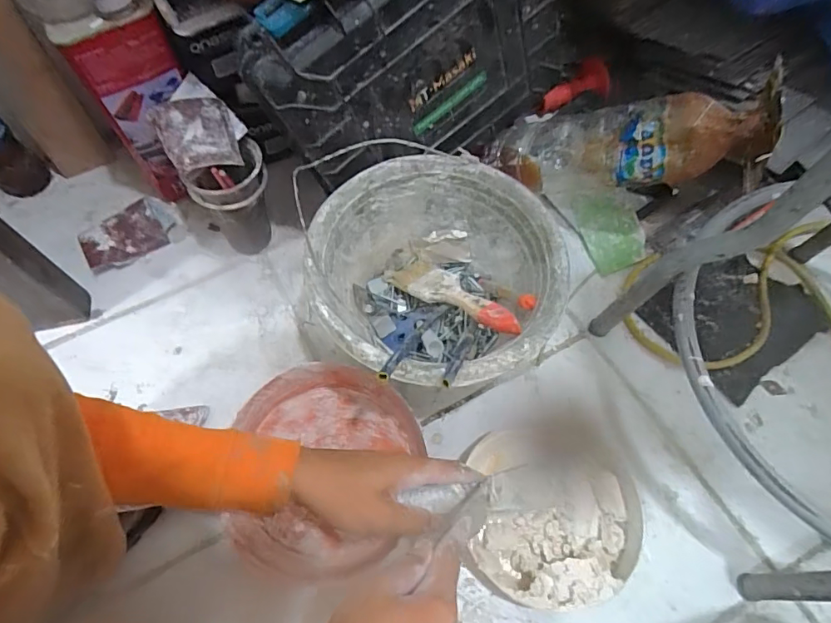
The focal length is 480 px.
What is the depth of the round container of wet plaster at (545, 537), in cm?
48.7
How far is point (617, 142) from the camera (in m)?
0.518
